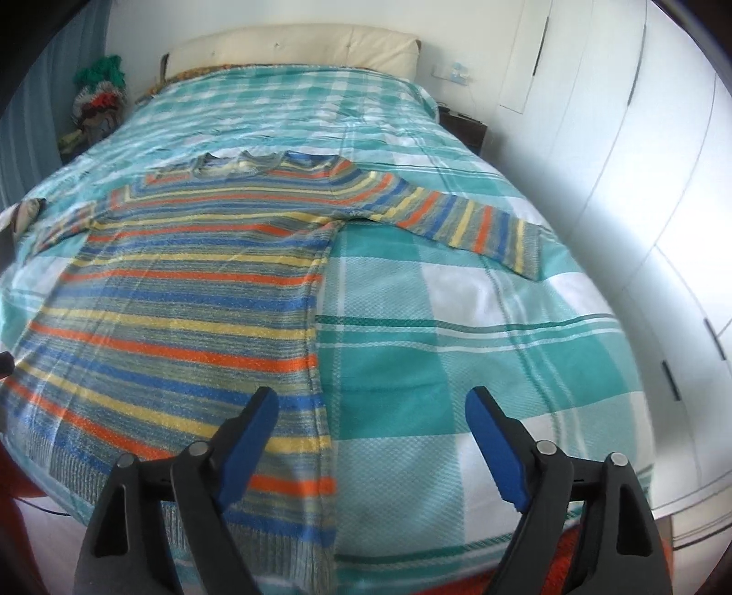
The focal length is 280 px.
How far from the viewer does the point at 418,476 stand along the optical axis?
142mm

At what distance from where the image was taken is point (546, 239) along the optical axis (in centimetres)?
32.8

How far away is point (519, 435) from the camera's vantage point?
75 mm

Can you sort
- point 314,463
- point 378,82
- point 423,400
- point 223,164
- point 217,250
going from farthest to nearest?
point 378,82 → point 223,164 → point 217,250 → point 423,400 → point 314,463

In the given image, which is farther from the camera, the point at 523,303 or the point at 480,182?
the point at 480,182

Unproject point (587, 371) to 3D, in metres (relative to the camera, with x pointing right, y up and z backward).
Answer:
(0.187, -0.049, -0.187)

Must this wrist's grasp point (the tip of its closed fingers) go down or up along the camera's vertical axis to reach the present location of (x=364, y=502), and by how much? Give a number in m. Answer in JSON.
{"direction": "down", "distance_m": 0.066}

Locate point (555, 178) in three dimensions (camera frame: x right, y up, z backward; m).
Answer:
(0.894, 0.655, -1.030)

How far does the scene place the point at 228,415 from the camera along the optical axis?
150 mm

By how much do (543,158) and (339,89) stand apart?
108.3cm

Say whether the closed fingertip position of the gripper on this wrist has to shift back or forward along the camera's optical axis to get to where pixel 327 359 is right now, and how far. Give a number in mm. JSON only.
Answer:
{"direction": "forward", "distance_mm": 61}

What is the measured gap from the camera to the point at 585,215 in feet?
2.870

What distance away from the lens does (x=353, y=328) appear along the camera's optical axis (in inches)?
8.26

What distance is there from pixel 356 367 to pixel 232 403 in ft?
0.282

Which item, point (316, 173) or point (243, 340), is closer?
point (243, 340)

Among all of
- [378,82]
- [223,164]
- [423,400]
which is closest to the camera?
[423,400]

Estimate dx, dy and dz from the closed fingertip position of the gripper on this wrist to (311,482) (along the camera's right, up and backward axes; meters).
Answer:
(-0.033, -0.055, -0.003)

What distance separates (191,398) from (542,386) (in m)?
0.253

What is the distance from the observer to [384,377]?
18.5 centimetres

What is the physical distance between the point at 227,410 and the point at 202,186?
0.351 meters

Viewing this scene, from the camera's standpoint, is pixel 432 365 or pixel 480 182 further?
pixel 480 182

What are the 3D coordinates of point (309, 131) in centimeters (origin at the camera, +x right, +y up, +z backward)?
(-15.0, 45.4, -58.2)

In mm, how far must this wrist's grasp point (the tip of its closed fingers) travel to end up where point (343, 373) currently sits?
57

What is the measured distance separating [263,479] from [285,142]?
58.5 centimetres

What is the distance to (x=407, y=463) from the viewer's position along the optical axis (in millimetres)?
147

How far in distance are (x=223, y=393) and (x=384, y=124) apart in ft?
2.803

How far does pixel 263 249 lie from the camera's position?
25.2cm
